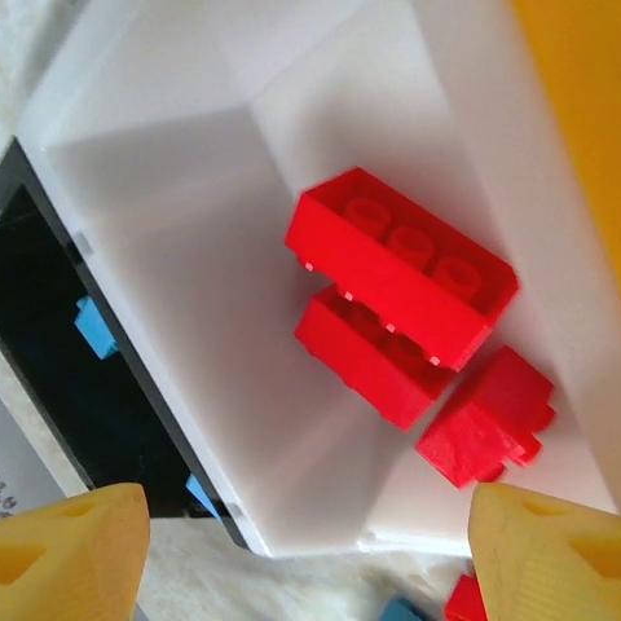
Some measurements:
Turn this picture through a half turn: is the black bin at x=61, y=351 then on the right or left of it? Right
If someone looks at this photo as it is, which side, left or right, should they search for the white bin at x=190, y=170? Left
